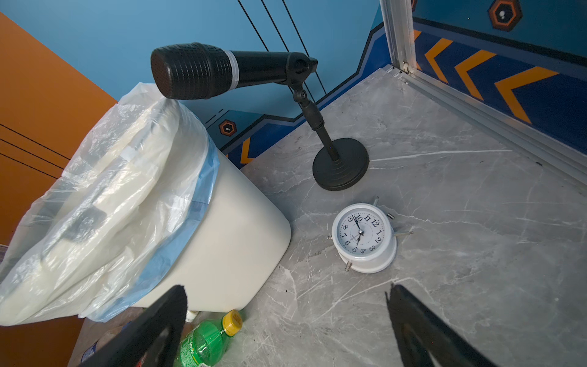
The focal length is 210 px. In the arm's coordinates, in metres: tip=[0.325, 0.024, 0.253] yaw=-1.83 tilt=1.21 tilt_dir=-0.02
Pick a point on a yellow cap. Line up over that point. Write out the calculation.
Yellow cap: at (231, 320)
Where the gripper would land: (387, 332)
Offset right in the picture ≈ -0.222 m
Offset up in the picture ≈ 0.022 m
Picture right, in the arm's axes = (cos(yaw), sin(yaw)) = (cos(-1.83), sin(-1.83)) = (-0.256, -0.967)
Picture up, in the arm's axes = (-sin(yaw), cos(yaw)) = (0.967, -0.256)
Move = offset right × picture right + offset up × picture up = -0.222 × (-0.256, -0.967) + 0.022 × (0.967, -0.256) = (0.078, 0.209) m
New position = tip + move = (0.325, 0.024) + (0.078, 0.209) = (0.403, 0.233) m
Distance to move = √(0.078² + 0.209²) = 0.223 m
Already lined up (within 0.02 m)? 0.223 ≥ 0.02, so no
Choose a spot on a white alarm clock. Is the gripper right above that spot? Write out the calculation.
White alarm clock: at (363, 235)
Where the gripper would land: (387, 332)
Offset right in the picture ≈ 0.007 m (as if seen from straight overhead; perspective puts the point's pixel left of the landing spot)
Offset up in the picture ≈ 0.103 m
Picture right, in the arm's axes = (cos(yaw), sin(yaw)) = (cos(-1.83), sin(-1.83)) = (-0.256, -0.967)
Picture up, in the arm's axes = (-sin(yaw), cos(yaw)) = (0.967, -0.256)
Move = offset right × picture right + offset up × picture up = 0.007 × (-0.256, -0.967) + 0.103 × (0.967, -0.256) = (0.098, -0.033) m
New position = tip + move = (0.325, 0.024) + (0.098, -0.033) = (0.423, -0.009) m
Distance to move = √(0.098² + (-0.033)²) = 0.103 m
Lined up (within 0.02 m)? 0.103 ≥ 0.02, so no
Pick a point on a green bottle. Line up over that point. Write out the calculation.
Green bottle: at (204, 344)
Where the gripper would land: (387, 332)
Offset right in the picture ≈ -0.260 m
Offset up in the picture ≈ -0.007 m
Picture right, in the arm's axes = (cos(yaw), sin(yaw)) = (cos(-1.83), sin(-1.83)) = (-0.256, -0.967)
Picture up, in the arm's axes = (-sin(yaw), cos(yaw)) = (0.967, -0.256)
Move = offset right × picture right + offset up × picture up = -0.260 × (-0.256, -0.967) + (-0.007) × (0.967, -0.256) = (0.060, 0.253) m
New position = tip + move = (0.325, 0.024) + (0.060, 0.253) = (0.385, 0.277) m
Distance to move = √(0.060² + 0.253²) = 0.260 m
Already lined up (within 0.02 m)? 0.260 ≥ 0.02, so no
